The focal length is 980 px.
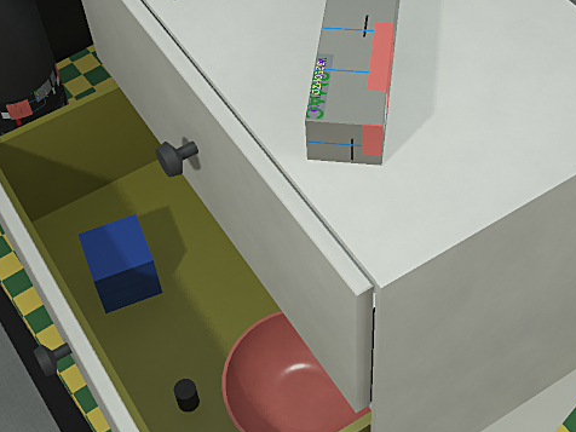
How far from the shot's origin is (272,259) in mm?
700

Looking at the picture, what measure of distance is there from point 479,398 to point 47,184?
0.47 metres

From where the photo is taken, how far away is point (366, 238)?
584 mm

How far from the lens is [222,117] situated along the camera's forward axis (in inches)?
25.79

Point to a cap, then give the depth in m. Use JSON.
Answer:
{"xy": [186, 395], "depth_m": 0.865}

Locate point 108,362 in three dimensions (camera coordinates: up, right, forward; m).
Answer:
(-0.114, -0.141, 0.775)

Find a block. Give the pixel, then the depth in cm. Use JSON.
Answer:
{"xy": [120, 263], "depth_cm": 91.1}

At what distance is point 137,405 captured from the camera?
890mm

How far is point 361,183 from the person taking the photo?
608 mm

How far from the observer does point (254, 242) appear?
0.72 meters

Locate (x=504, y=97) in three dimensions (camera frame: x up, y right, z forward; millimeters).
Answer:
(77, 141, 643)

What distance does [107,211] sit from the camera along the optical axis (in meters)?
1.02

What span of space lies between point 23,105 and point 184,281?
0.23 m

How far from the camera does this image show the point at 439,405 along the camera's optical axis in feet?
2.50
